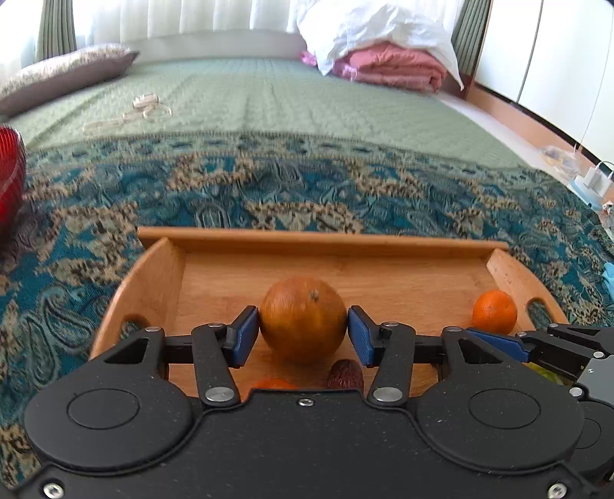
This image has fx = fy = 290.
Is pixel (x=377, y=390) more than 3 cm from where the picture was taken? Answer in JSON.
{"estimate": true}
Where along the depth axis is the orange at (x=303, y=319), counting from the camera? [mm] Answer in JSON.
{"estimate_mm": 133}
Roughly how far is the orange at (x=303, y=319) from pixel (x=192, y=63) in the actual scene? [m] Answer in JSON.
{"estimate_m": 1.29}
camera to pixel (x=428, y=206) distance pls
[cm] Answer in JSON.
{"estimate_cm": 34}
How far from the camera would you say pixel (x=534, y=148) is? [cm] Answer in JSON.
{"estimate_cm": 86}
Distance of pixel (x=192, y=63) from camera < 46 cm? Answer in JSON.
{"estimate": false}
